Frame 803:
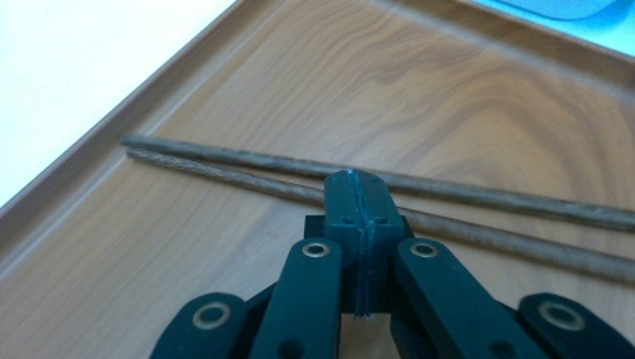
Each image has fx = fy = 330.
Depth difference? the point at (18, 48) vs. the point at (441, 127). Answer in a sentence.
Measured from the camera, the point at (18, 48) sits behind the point at (441, 127) by 33 millimeters.
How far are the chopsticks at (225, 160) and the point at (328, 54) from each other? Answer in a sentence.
A string stretched from the chopsticks at (225, 160) to the point at (328, 54) would measure 67 millimeters.
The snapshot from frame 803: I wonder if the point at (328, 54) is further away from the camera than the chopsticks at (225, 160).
yep
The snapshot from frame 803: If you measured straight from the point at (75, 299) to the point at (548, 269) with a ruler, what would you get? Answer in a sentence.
In the real scene, the point at (75, 299) and the point at (548, 269) are separated by 154 millimeters, point to point.
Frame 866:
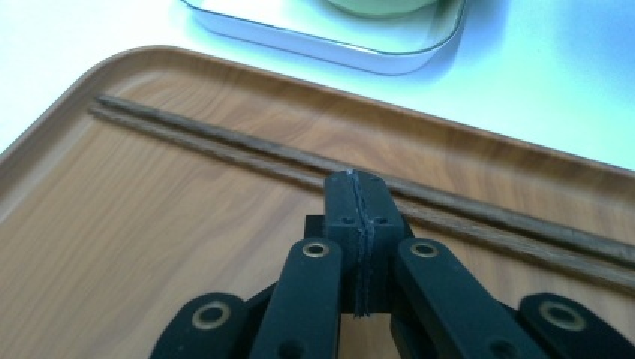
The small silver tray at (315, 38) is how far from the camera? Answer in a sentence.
The small silver tray at (315, 38) sits 149 millimeters from the camera.
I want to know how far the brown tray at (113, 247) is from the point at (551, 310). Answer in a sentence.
Measured in 3D, the distance from the brown tray at (113, 247) to the point at (551, 310) is 133 millimeters.
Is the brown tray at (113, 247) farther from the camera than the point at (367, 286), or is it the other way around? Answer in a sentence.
When the brown tray at (113, 247) and the point at (367, 286) are compared by camera distance, the farther is the brown tray at (113, 247).
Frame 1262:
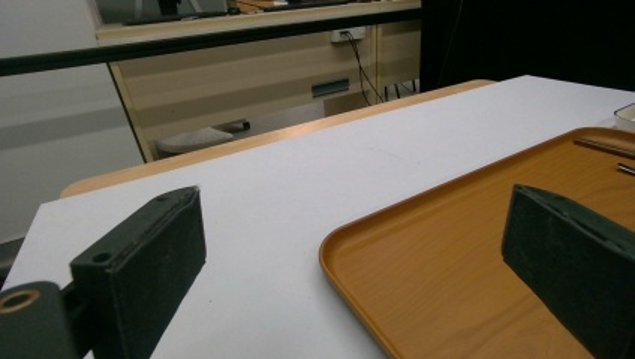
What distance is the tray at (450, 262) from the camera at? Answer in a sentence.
The tray at (450, 262) lies at roughly 220 millimeters from the camera.
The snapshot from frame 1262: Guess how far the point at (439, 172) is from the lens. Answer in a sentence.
In camera coordinates, the point at (439, 172) has a depth of 331 millimeters.
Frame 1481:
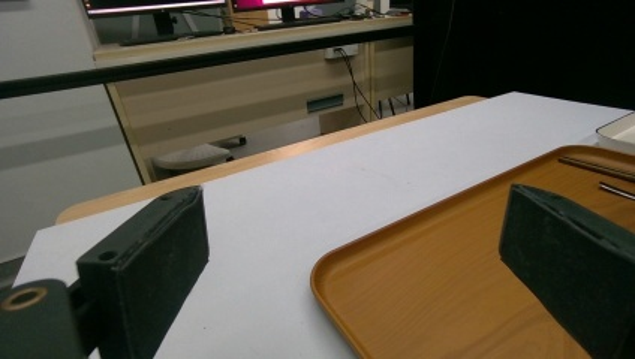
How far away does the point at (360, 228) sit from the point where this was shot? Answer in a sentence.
The point at (360, 228) appears at a camera distance of 298 millimeters.
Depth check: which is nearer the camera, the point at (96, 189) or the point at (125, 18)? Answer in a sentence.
Of the point at (96, 189) and the point at (125, 18), nearest the camera position is the point at (96, 189).
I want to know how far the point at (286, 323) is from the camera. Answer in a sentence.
The camera sees the point at (286, 323) at a depth of 212 millimeters.
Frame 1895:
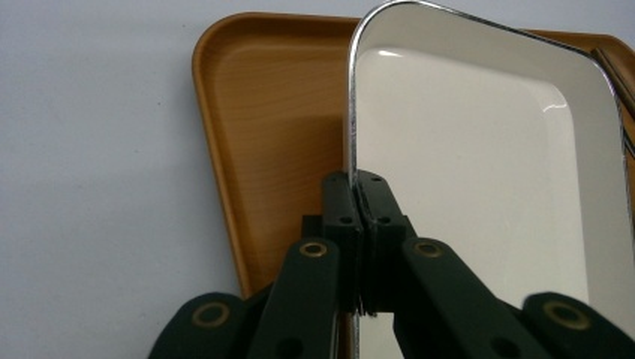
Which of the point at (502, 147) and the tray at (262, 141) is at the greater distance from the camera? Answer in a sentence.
Between the point at (502, 147) and the tray at (262, 141), the more distant from the lens is the point at (502, 147).
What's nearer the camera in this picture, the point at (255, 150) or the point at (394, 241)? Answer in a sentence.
Looking at the point at (255, 150) and the point at (394, 241), the camera sits closer to the point at (394, 241).
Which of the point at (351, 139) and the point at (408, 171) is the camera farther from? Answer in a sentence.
Checking the point at (351, 139) against the point at (408, 171), the farther from the camera turns out to be the point at (408, 171).
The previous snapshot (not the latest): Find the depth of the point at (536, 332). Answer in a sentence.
The point at (536, 332) is at a depth of 187 millimeters.
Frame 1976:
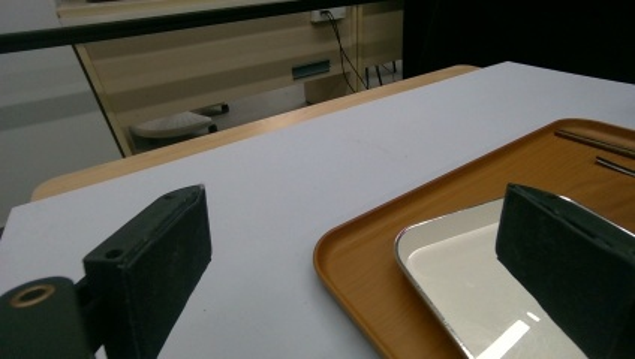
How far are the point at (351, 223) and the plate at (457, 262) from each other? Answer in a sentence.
A straight line from the point at (351, 223) to the plate at (457, 262) would be 79 millimeters long.
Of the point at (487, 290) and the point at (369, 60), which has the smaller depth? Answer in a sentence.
Of the point at (369, 60) and the point at (487, 290), the one nearer the lens is the point at (487, 290).
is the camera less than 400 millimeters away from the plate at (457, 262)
yep
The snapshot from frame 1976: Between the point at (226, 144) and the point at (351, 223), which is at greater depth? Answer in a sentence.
Of the point at (226, 144) and the point at (351, 223), the one farther from the camera is the point at (226, 144).
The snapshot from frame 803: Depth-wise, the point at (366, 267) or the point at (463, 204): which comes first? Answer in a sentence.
Between the point at (463, 204) and the point at (366, 267), the nearer to the camera turns out to be the point at (366, 267).
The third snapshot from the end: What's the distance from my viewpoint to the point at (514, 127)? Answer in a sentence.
The depth at the point at (514, 127) is 480 millimeters.
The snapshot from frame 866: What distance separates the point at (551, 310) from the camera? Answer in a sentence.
The z-distance from the camera to the point at (551, 310) is 57 millimeters.
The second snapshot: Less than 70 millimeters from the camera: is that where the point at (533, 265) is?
nope
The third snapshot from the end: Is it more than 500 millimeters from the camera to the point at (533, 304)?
nope
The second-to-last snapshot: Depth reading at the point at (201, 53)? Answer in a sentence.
Looking through the camera, the point at (201, 53) is about 129 millimeters away.
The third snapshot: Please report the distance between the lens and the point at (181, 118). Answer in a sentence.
The distance between the lens and the point at (181, 118) is 1324 millimeters.
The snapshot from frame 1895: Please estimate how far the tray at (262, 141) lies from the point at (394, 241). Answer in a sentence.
The distance of the tray at (262, 141) from the point at (394, 241) is about 78 millimeters.
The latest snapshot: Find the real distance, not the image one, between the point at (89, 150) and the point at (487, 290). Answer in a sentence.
A straight line from the point at (89, 150) to the point at (487, 290) would be 1356 millimeters long.
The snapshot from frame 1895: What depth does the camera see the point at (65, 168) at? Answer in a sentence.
The depth at the point at (65, 168) is 110 millimeters.
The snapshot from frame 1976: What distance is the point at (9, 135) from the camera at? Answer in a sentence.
The point at (9, 135) has a depth from the camera of 1033 millimeters.
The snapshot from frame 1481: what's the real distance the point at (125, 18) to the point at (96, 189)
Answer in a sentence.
A straight line from the point at (125, 18) to the point at (96, 189) would be 882 millimeters long.
